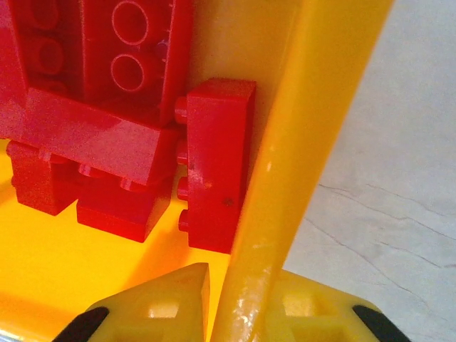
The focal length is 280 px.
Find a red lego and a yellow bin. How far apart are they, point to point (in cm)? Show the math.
Red lego: pixel (216, 110), depth: about 8.7 cm
Yellow bin: pixel (306, 49), depth: about 4.7 cm
Gap across the image: about 1.7 cm
Depth gap = 8.7 - 4.7 = 4.0 cm
Straight-line distance = sqrt(gap across the image^2 + depth gap^2) = sqrt(1.7^2 + 4.0^2) = 4.3 cm
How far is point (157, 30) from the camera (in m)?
0.09
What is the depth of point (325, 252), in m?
0.14
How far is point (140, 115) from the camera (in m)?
0.09
